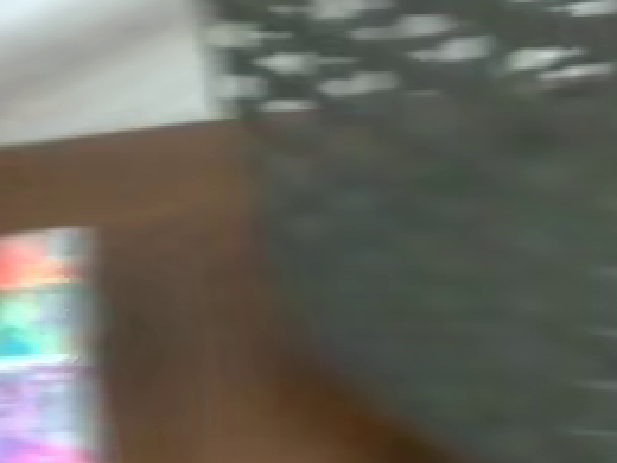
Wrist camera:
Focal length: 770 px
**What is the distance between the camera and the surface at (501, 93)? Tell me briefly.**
Looks like 20.6cm.

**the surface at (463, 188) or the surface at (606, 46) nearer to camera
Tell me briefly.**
That would be the surface at (606, 46).

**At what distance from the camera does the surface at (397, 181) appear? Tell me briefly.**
Roughly 24.8cm.

